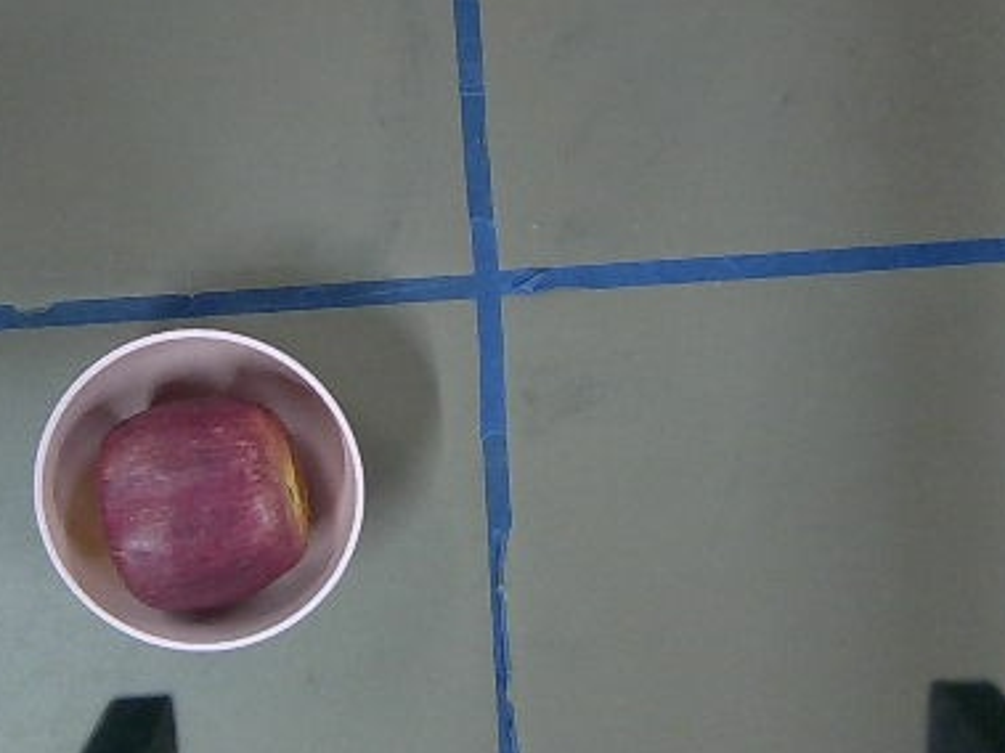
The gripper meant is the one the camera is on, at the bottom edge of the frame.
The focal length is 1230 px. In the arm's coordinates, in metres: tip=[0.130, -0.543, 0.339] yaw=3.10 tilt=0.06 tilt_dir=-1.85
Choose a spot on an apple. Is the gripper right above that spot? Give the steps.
Apple: at (202, 494)
Spot straight below the gripper: (479, 381)
Gap right in the image ≈ -0.101 m
Gap up in the image ≈ -0.030 m
Image right, in the arm's axes = (cos(yaw), sin(yaw)) = (cos(3.10), sin(3.10)) = (-0.999, 0.042)
Image up, in the arm's axes = (-sin(yaw), cos(yaw)) = (-0.042, -0.999)
Move = gap right · image right + gap up · image up = -0.101 · (-0.999, 0.042) + (-0.030) · (-0.042, -0.999) = (0.102, 0.026) m
New position = tip + move = (0.130, -0.543) + (0.102, 0.026) = (0.232, -0.517) m
Distance to move = √(0.102² + 0.026²) = 0.105 m
Lined up (within 0.02 m)? 0.105 ≥ 0.02, so no
